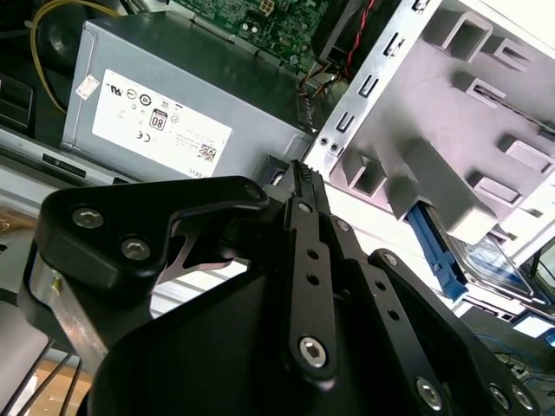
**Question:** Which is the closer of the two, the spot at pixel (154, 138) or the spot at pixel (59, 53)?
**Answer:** The spot at pixel (154, 138)

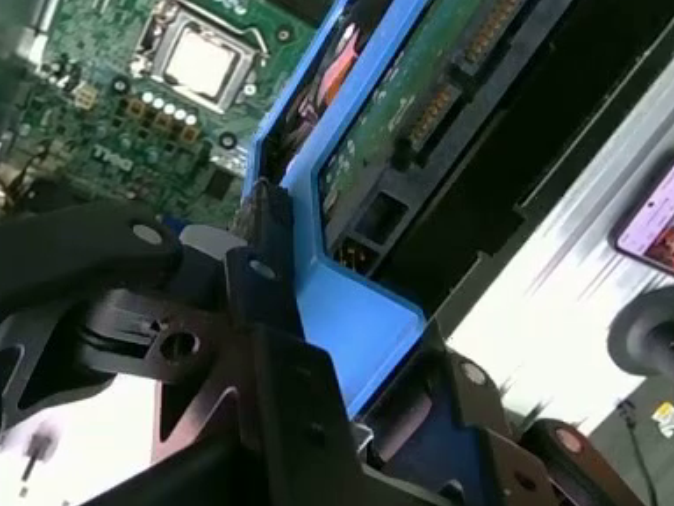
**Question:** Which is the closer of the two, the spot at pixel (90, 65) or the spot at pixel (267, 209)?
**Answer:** The spot at pixel (267, 209)

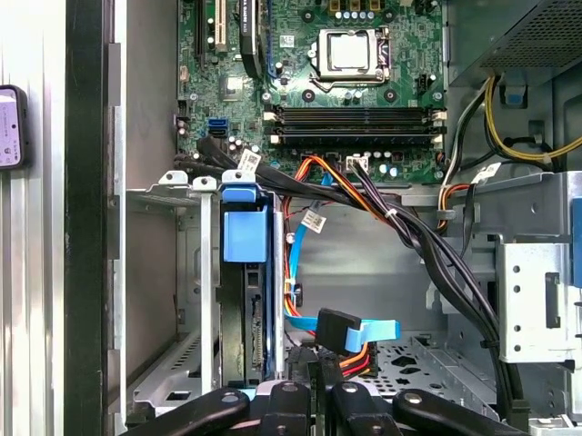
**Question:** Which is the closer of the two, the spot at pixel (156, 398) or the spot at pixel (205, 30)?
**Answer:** The spot at pixel (156, 398)

